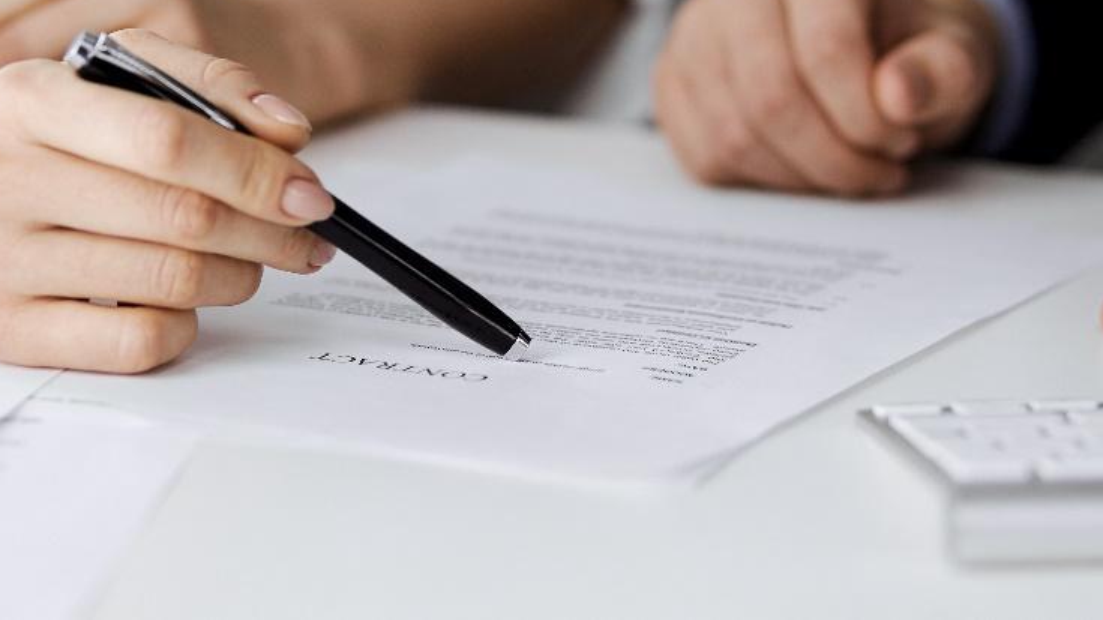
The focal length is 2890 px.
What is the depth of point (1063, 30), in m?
1.05
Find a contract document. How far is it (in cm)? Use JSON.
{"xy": [601, 323], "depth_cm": 69.8}
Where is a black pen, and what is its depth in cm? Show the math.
Position in the image: (336, 225)
Edge pixels: (75, 36), (521, 346)
Apparent size = sqrt((521 - 75)**2 + (346 - 36)**2) = 543 px
True size ~ 12.5 cm
Depth = focal length * true size / apparent size = 2890 * 12.5 / 543 = 66.5 cm
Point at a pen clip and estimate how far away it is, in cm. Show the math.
Position in the image: (143, 75)
Edge pixels: (72, 41), (248, 129)
Apparent size = sqrt((248 - 72)**2 + (129 - 41)**2) = 197 px
True size ~ 4.5 cm
Depth = focal length * true size / apparent size = 2890 * 4.5 / 197 = 66.0 cm
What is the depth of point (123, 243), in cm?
65.9
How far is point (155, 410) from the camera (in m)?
0.64
